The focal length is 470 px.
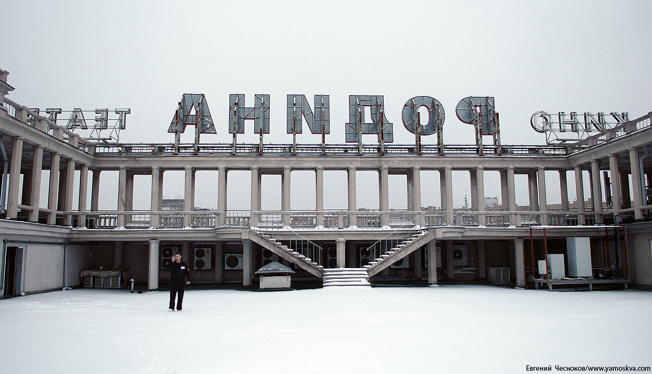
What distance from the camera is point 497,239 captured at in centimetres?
3281

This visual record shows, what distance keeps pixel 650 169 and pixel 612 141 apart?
9.06 meters

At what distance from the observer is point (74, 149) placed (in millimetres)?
29500

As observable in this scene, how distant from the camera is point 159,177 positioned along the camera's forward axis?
33.9 metres

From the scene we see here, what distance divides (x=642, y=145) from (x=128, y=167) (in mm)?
32015

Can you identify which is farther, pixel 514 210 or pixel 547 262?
pixel 514 210

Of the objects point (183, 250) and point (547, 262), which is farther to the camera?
point (183, 250)

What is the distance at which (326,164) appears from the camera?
32812mm

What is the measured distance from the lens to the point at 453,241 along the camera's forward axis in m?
35.3

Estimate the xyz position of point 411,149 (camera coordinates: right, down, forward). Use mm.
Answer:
(6203, -2698, 34250)

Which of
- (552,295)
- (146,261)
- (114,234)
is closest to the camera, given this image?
(552,295)

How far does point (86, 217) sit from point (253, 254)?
1125 centimetres

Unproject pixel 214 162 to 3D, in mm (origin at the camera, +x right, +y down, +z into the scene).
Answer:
(-7738, -1676, 32750)

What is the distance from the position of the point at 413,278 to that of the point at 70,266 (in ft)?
75.4

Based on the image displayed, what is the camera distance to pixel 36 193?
1009 inches

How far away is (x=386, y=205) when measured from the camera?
33.1 metres

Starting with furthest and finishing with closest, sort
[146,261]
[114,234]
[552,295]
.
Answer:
[146,261] > [114,234] > [552,295]

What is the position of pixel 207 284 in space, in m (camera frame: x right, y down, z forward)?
(-8.10, 6.64, 32.38)

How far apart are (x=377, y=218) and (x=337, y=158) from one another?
5.22m

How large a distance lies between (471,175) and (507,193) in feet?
9.58

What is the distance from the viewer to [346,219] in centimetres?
3412

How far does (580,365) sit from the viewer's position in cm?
858
